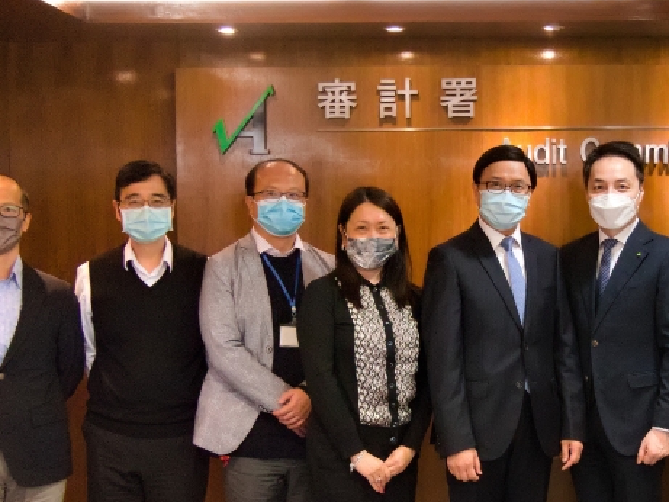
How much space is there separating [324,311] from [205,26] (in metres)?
1.78

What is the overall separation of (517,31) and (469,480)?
2.12 metres

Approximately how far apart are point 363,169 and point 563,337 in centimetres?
154

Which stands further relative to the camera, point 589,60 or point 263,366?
point 589,60

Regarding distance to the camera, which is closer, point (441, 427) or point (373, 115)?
point (441, 427)

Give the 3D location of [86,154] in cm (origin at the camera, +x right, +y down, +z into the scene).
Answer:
(-108, -42, 548)

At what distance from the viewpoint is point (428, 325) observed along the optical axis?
3.89 metres

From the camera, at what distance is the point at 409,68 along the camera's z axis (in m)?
5.19

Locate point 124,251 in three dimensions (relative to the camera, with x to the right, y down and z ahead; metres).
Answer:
(-0.72, 0.01, 4.28)

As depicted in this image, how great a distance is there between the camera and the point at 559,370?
3.96 meters

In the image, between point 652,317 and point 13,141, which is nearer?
point 652,317

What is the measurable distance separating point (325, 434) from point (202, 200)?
1671 millimetres

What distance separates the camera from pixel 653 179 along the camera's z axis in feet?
16.2

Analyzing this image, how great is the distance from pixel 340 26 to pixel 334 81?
10.8 inches

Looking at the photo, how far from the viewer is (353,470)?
152 inches

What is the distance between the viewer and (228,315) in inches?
164

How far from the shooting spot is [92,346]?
4.32m

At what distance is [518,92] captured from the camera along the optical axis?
5.11 meters

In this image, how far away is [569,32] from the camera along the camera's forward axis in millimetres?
5052

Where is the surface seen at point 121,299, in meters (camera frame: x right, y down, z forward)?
(-0.72, 0.17, 4.20)

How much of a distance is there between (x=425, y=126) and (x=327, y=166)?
46 centimetres
